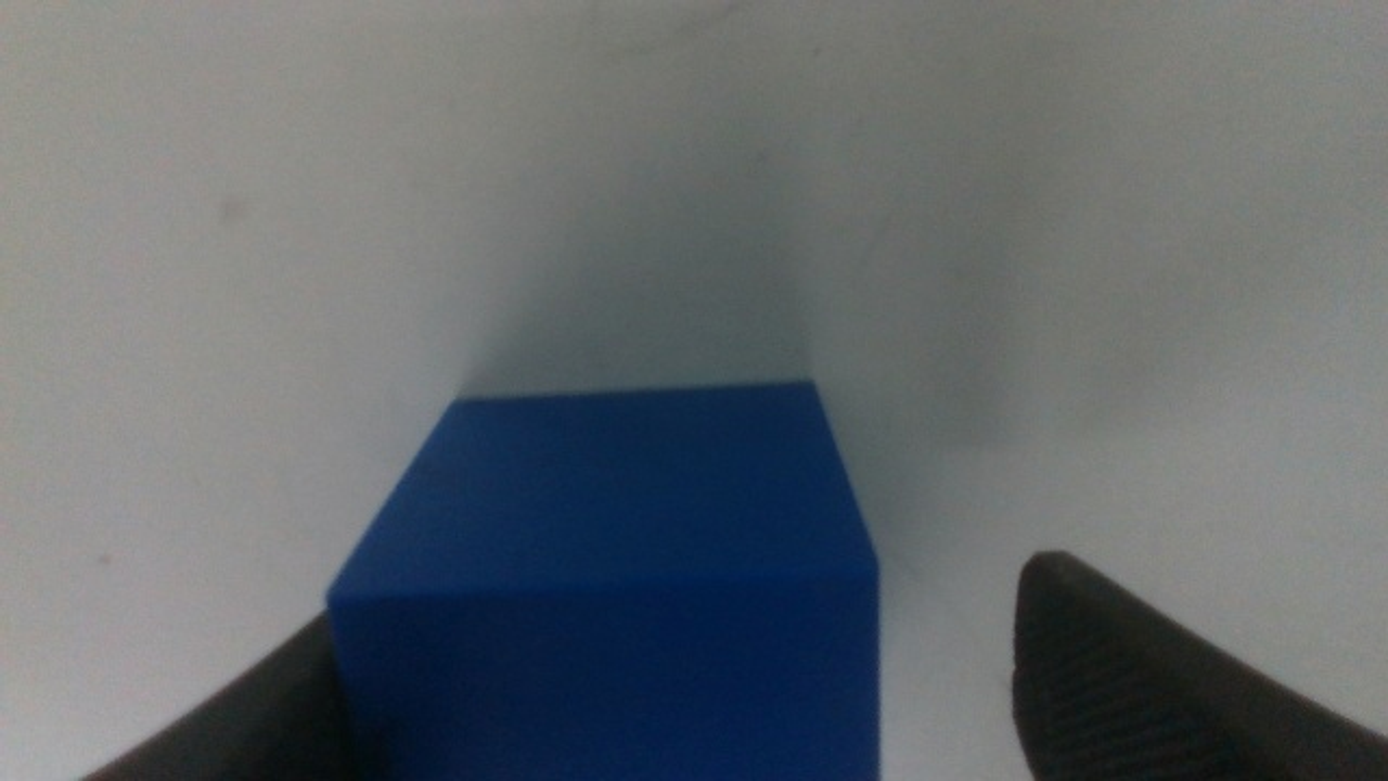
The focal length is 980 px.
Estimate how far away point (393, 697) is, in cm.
9.3
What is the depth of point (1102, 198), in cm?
13.3
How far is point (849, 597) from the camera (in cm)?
9.5
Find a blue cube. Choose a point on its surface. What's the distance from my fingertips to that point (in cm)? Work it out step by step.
Where the fingertips would meet: pixel (725, 647), depth: about 11.9 cm
Blue cube: pixel (603, 593), depth: about 9.0 cm
Forward = object depth - fingertip depth = 9.0 - 11.9 = -2.9 cm
Right of the fingertips: about -1.2 cm
Down from the fingertips: about -1.3 cm
Distance = sqrt(forward^2 + right^2 + down^2) = sqrt((-2.9)^2 + (-1.2)^2 + (-1.3)^2) = 3.4 cm
